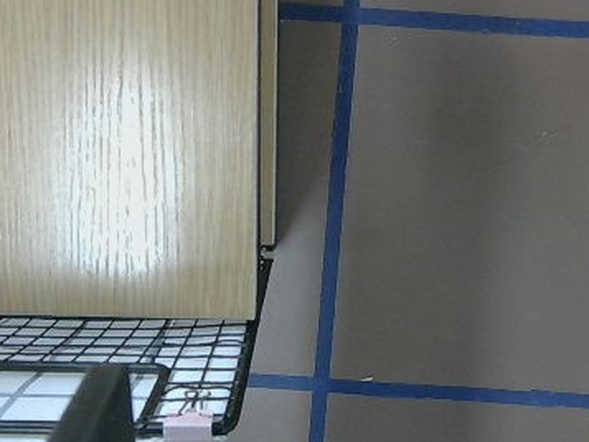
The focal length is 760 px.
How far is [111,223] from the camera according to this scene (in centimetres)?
40.6

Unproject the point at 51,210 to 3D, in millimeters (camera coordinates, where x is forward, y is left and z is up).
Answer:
(405, 128, 6)

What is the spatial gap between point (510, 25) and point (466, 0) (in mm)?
31

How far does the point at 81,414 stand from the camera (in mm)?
131

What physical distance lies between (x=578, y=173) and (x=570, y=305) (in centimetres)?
8.4

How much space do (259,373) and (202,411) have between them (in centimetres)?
16.1

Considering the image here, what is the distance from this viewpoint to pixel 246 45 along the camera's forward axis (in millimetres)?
395

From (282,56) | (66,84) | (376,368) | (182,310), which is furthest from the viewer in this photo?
(376,368)

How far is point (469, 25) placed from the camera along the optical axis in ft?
1.511

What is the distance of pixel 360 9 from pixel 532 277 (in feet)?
0.655

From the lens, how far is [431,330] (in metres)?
0.488

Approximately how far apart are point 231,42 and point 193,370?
16.8 centimetres

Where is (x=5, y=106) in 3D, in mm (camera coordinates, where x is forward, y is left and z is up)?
(396, 150, 60)

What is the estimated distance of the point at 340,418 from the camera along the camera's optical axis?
498mm

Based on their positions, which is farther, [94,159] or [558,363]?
[558,363]

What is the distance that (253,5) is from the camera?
391mm

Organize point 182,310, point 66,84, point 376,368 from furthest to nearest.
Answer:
point 376,368
point 182,310
point 66,84

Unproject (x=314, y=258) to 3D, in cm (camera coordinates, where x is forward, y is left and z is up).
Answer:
(48.0, -1.2, -2.3)

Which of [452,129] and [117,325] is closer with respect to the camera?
[117,325]

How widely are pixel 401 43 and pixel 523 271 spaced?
162 millimetres

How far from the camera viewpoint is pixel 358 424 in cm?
49.8

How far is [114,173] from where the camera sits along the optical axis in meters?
0.401

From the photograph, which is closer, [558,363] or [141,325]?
[141,325]
